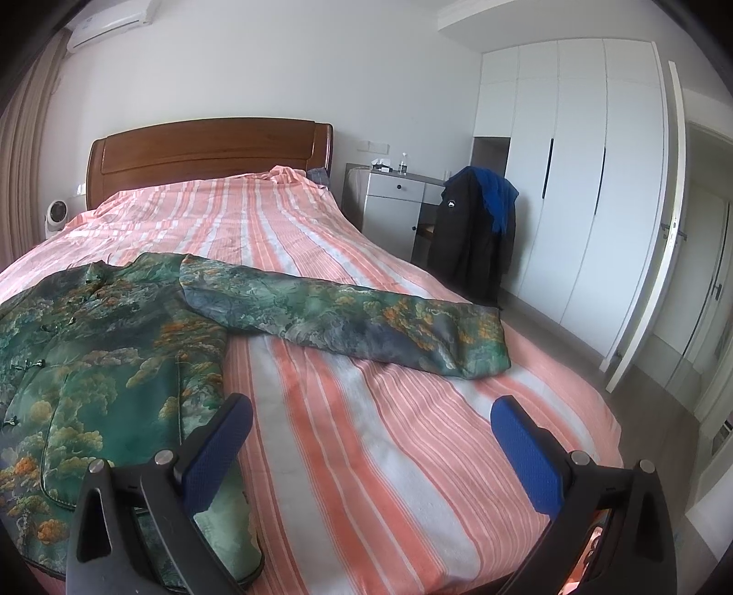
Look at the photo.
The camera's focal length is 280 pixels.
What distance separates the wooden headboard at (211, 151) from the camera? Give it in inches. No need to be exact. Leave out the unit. 53
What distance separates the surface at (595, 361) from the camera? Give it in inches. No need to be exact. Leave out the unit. 54
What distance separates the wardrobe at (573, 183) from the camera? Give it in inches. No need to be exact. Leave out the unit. 53
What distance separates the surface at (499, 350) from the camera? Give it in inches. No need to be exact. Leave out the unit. 12
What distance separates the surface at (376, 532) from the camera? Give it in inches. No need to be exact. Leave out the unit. 6
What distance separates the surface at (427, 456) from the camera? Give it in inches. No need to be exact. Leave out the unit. 8
